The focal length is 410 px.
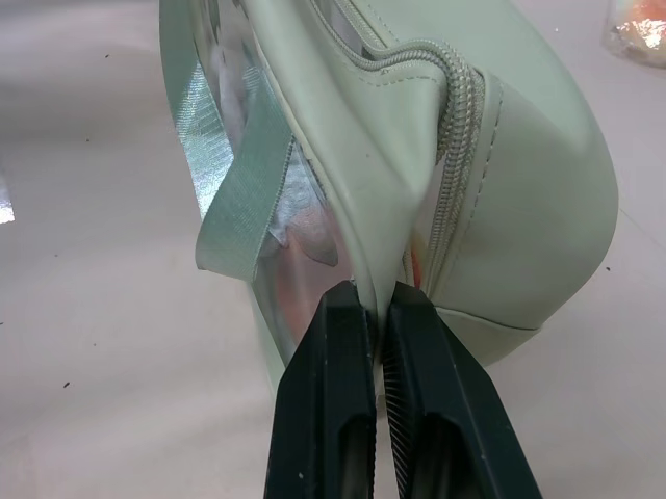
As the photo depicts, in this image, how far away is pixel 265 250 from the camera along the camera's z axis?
0.147m

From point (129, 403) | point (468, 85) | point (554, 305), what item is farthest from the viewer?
point (129, 403)

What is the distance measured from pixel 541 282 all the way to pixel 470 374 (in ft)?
0.197

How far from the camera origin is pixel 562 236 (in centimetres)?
10.5

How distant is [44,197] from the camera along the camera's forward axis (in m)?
0.250

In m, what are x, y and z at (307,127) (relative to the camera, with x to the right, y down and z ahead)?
(-0.004, -0.024, 0.082)

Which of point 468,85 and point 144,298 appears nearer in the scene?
point 468,85

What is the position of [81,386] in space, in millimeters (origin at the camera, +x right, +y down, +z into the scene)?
(-115, 65, 193)

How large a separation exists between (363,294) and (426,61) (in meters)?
0.050

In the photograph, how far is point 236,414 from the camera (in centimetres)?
19.0

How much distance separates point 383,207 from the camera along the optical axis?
0.270 feet

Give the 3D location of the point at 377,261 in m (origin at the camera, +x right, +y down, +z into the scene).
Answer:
(0.010, 0.003, 0.081)

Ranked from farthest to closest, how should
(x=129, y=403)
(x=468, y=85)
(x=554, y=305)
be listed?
(x=129, y=403) → (x=554, y=305) → (x=468, y=85)

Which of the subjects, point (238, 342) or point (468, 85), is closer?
point (468, 85)

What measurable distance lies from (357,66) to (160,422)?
173mm

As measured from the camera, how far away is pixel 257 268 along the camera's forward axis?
0.514 ft

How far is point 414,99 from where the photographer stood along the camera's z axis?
85 millimetres

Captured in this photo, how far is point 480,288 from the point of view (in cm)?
11.3

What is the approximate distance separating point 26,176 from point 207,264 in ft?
0.562

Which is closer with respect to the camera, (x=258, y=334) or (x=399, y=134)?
(x=399, y=134)

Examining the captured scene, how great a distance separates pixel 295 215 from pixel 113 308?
5.71 inches

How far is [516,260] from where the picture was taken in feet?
0.353

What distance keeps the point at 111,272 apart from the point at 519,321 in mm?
203
